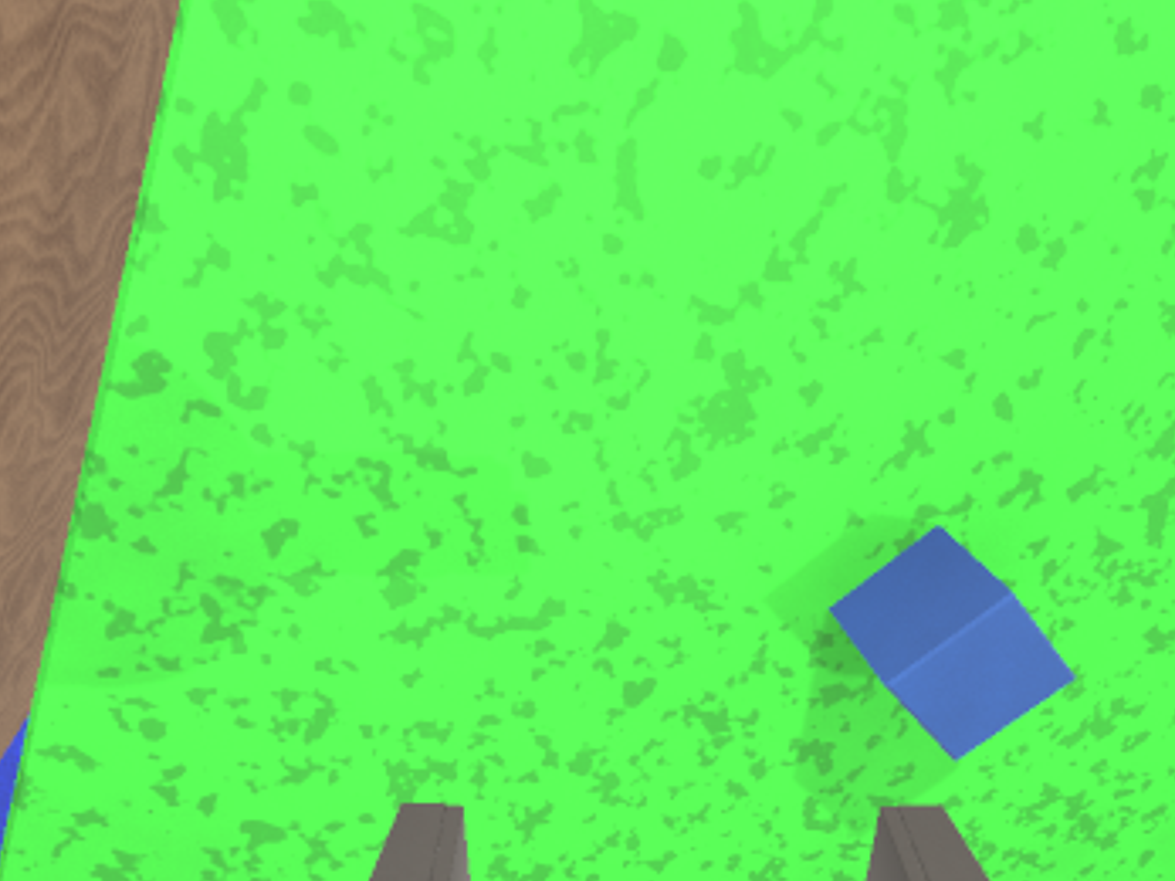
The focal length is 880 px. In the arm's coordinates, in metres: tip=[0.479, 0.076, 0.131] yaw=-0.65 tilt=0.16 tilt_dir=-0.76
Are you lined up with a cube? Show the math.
Cube: pixel (949, 642)
Where the gripper would land: (585, 575)
Offset right in the picture ≈ 0.070 m
Offset up in the picture ≈ -0.005 m
Picture right, in the arm's axes = (cos(yaw), sin(yaw)) = (cos(-0.65), sin(-0.65)) = (0.796, -0.605)
Picture up, in the arm's axes = (-sin(yaw), cos(yaw)) = (0.605, 0.796)
Move = offset right * picture right + offset up * picture up = 0.070 * (0.796, -0.605) + (-0.005) * (0.605, 0.796) = (0.053, -0.046) m
Goal = tip + move = (0.479, 0.076) + (0.053, -0.046) = (0.532, 0.030) m
Length of the move = sqrt(0.053^2 + (-0.046)^2) = 0.070 m
Lined up (within 0.02 m)? 0.070 >= 0.02, so no
